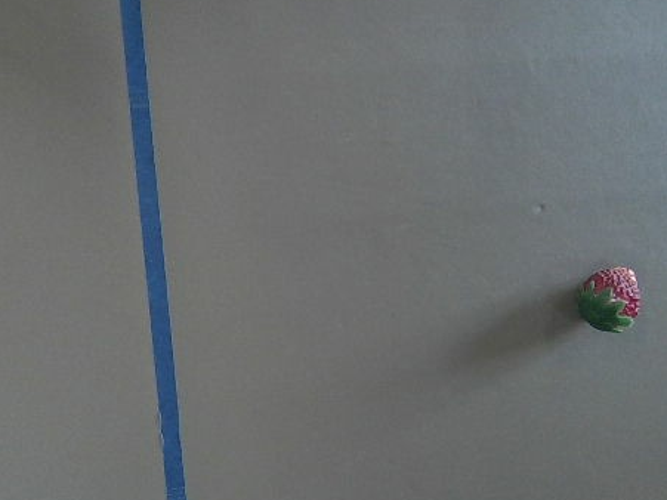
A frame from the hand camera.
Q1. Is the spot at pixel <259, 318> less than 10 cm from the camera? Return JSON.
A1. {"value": false}

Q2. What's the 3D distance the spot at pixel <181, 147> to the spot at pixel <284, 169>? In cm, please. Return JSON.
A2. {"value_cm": 5.3}

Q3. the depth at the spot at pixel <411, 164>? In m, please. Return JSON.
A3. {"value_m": 0.359}

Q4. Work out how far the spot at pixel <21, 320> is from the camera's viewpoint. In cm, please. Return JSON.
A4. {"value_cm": 33.2}

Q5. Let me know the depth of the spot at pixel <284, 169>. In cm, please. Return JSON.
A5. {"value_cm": 34.9}

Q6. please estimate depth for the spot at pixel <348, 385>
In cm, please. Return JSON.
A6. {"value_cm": 36.2}

